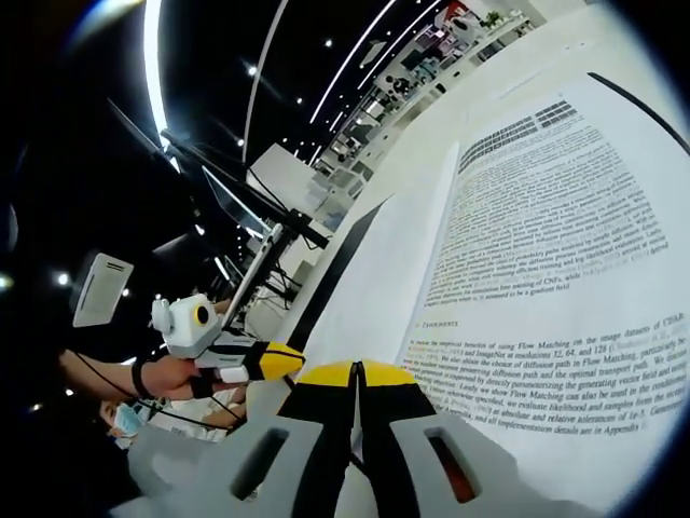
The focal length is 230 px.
pixel [277, 161] z-depth - 4.32 metres
pixel [394, 305] z-depth - 0.15 metres
pixel [197, 364] z-depth - 0.20 metres
pixel [357, 103] z-depth - 4.65 metres
pixel [331, 101] z-depth - 4.58 metres
